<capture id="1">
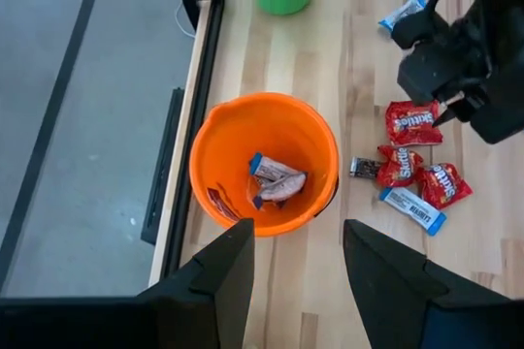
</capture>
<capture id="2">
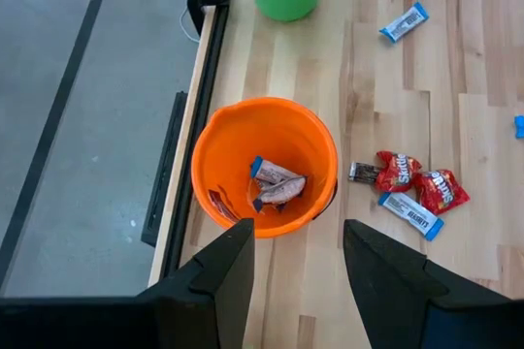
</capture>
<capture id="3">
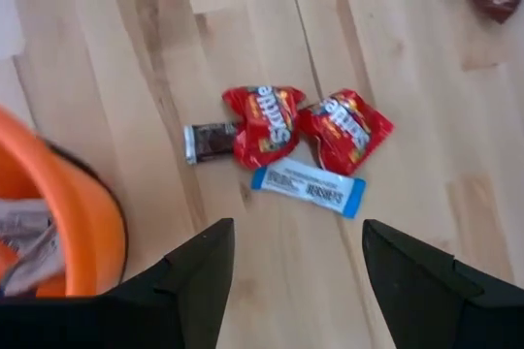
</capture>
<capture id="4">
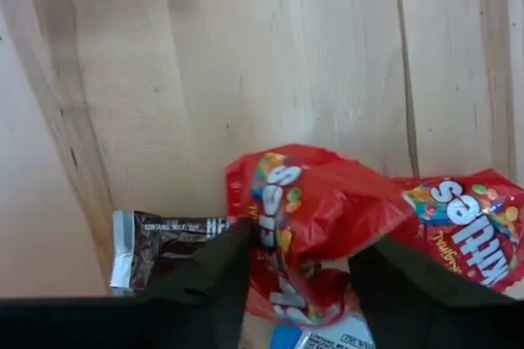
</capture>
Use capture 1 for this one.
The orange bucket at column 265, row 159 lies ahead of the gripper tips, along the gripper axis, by 0.330 m.
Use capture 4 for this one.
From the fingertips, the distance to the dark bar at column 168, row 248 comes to 0.048 m.
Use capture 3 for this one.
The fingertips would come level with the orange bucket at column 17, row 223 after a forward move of 0.085 m.
